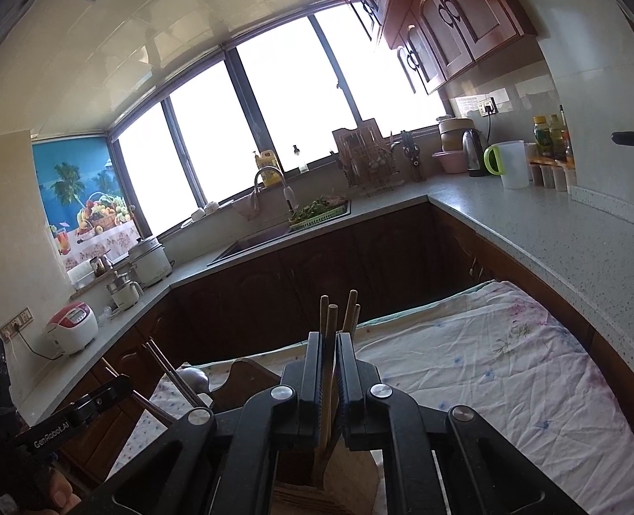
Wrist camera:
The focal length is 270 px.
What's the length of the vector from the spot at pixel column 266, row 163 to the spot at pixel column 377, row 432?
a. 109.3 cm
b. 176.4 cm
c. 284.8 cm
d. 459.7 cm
b. 176.4 cm
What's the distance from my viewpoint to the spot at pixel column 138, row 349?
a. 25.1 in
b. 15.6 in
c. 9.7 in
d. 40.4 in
d. 40.4 in
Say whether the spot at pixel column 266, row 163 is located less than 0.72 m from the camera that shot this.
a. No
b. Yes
a. No
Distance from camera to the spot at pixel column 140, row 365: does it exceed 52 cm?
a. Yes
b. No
a. Yes
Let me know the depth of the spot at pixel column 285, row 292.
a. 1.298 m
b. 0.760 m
a. 1.298 m
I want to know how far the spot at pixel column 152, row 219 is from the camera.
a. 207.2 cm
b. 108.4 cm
a. 207.2 cm
